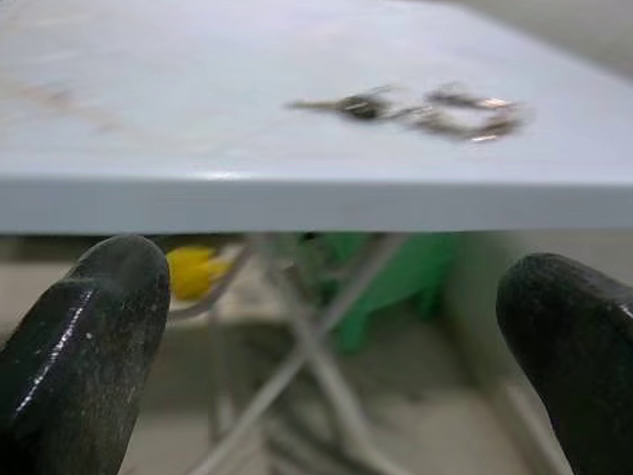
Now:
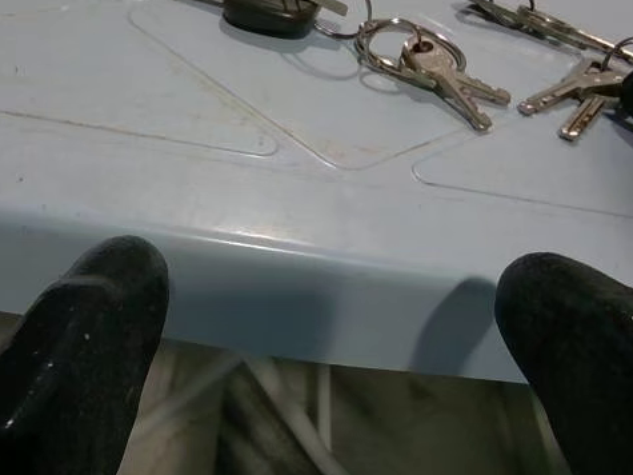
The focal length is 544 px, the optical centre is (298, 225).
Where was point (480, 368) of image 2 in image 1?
[502, 221]
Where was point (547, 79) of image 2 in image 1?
[485, 123]
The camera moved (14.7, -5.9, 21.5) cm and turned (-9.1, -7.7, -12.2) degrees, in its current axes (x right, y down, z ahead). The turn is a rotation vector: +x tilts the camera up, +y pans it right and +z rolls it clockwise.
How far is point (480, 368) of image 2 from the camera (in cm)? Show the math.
Match in image 1: (502, 221)
Lens distortion: small
Without the rotation = (502, 221) rotated by (9.1, 7.7, 12.2) degrees = (597, 186)
Disparity in y = 186 - 368 = -182 px
Pixels from centre = 186 - 225 = -39 px
Depth = (focal length * move down - pixels from centre * move ahead) / disparity = (544 * (-5.9) - (-39) * 21.5) / (-182) = (-3209.6 - (-838.5)) / (-182) = -2371.1 / (-182) = 13.0 cm
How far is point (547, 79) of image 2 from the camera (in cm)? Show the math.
Match in image 1: (485, 123)
Lens distortion: small
Without the rotation = (485, 123) rotated by (9.1, 7.7, 12.2) degrees = (610, 77)
Disparity in x = 610 - 547 = 63 px
Pixels from centre = 610 - 298 = 312 px
Depth = (focal length * move right - pixels from centre * move ahead) / disparity = (544 * 14.7 - 312 * 21.5) / 63 = (7996.8 - 6708) / 63 = 1288.8 / 63 = 20.5 cm
